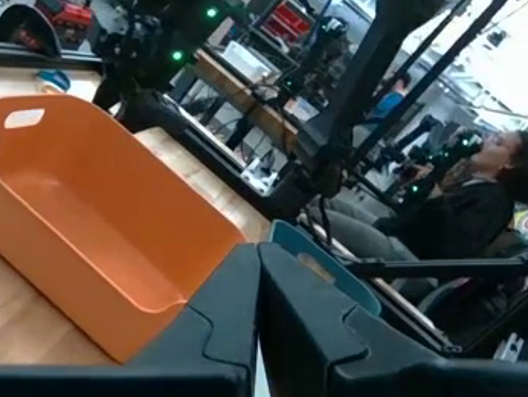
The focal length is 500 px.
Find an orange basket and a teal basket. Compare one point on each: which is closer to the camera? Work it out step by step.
Orange basket: pixel (98, 223), depth ≈ 43.3 cm
Teal basket: pixel (295, 237), depth ≈ 53.7 cm
Comparison: 43.3 < 53.7
Closer: orange basket
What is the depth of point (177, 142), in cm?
79.2
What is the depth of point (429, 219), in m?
2.085
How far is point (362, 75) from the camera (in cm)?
67.9
